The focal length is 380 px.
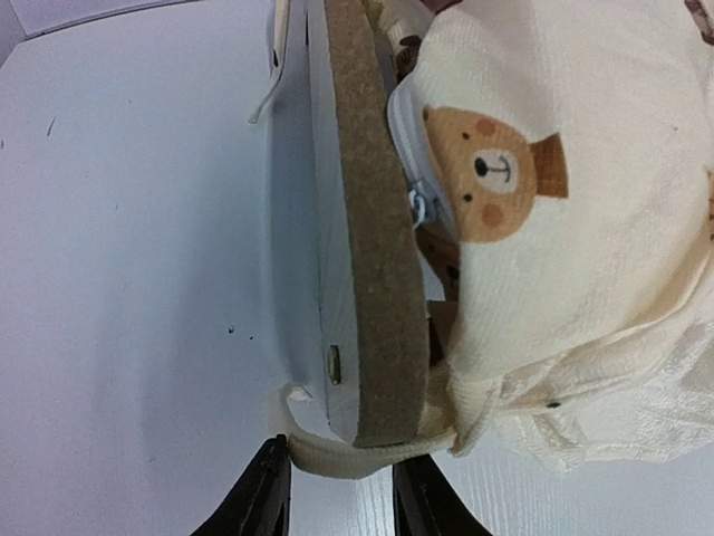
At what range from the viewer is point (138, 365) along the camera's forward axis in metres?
0.19

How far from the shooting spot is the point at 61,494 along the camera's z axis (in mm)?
154

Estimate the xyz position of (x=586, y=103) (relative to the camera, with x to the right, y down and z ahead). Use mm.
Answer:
(50, -33, 64)

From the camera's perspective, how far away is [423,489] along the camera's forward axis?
6.9 cm

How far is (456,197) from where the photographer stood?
64 millimetres

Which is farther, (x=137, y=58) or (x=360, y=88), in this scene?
(x=137, y=58)

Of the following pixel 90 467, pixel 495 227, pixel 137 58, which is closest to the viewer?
pixel 495 227

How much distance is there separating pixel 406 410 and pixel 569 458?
197 mm

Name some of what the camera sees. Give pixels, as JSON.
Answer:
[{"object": "cream strip", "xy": [346, 460]}, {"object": "small metal fitting", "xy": [334, 363]}]

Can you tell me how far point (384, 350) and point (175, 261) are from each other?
0.19 metres

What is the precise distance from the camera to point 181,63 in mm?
301

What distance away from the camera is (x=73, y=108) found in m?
0.27

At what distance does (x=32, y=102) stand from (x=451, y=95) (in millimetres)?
427

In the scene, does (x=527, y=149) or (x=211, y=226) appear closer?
(x=527, y=149)

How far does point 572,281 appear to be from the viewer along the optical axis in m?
0.07

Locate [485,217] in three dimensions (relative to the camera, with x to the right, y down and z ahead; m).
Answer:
(0.024, -0.008, 0.063)

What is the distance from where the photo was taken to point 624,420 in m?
0.19
